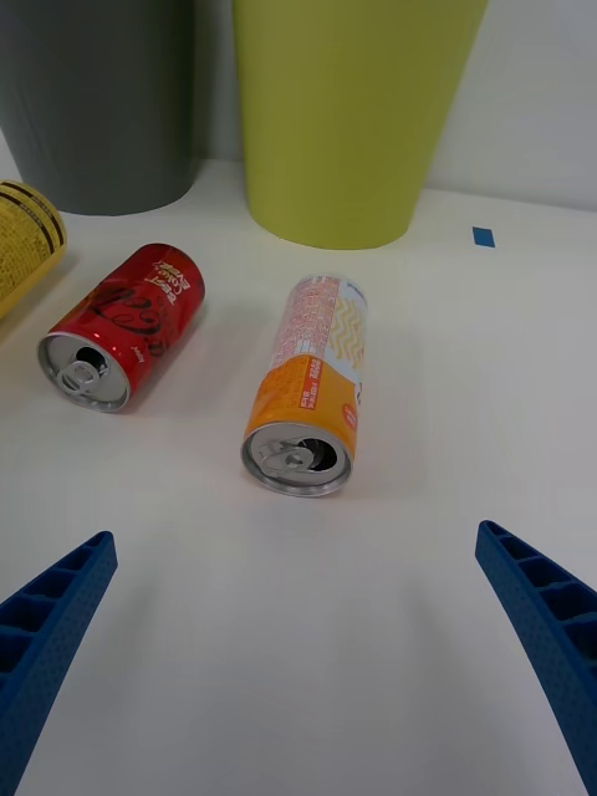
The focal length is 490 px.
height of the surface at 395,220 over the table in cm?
2.2
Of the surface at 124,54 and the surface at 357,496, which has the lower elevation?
surface at 357,496
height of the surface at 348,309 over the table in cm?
4.8
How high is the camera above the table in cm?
20.7
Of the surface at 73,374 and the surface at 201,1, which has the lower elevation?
surface at 73,374
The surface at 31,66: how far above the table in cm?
11.4
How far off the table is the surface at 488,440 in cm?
0.0
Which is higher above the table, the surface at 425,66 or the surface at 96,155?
surface at 425,66
